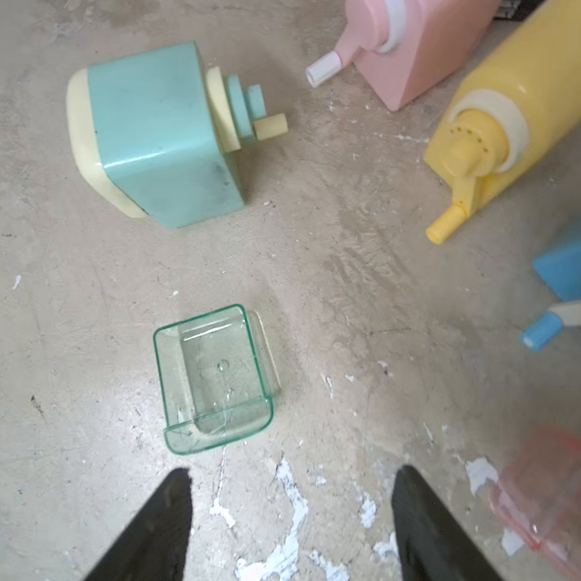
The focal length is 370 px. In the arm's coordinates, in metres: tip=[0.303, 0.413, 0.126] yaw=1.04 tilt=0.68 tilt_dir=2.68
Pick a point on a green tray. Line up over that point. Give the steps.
Green tray: at (212, 380)
Spot straight below the gripper: (301, 422)
Error right in the image: about -0.052 m
Error up in the image: about 0.021 m
Image right, in the arm's axes = (cos(yaw), sin(yaw)) = (cos(1.04), sin(1.04)) = (0.506, 0.862)
Image up, in the arm's axes = (-sin(yaw), cos(yaw)) = (-0.862, 0.506)
Move = error right * image right + error up * image up = -0.052 * (0.506, 0.862) + 0.021 * (-0.862, 0.506) = (-0.044, -0.034) m
Target = tip + move = (0.303, 0.413) + (-0.044, -0.034) = (0.259, 0.379) m
Distance to move = sqrt((-0.044)^2 + (-0.034)^2) = 0.056 m
Lined up before the move (within 0.02 m)? 0.056 >= 0.02, so no
